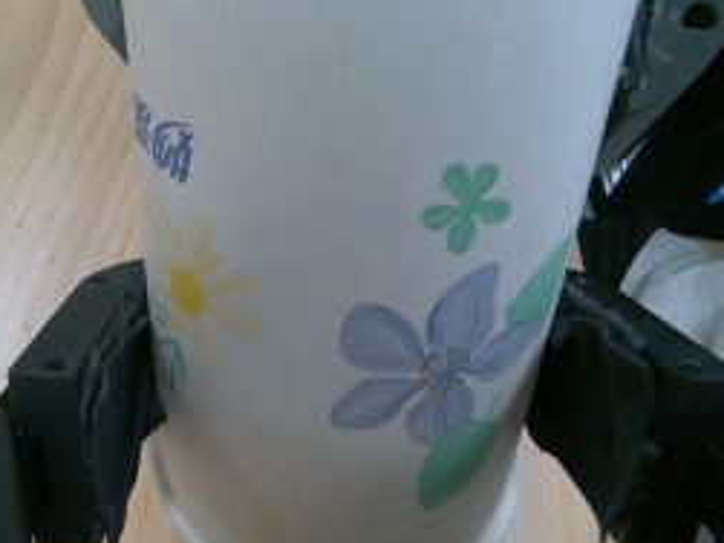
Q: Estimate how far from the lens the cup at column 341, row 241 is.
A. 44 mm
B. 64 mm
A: B.
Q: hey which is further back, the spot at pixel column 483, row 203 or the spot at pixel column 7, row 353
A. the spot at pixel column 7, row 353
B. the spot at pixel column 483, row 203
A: A.
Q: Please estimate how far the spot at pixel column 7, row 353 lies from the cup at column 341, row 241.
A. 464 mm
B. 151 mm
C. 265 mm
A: B.
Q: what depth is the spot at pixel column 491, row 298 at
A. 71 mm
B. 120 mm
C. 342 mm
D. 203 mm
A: A.
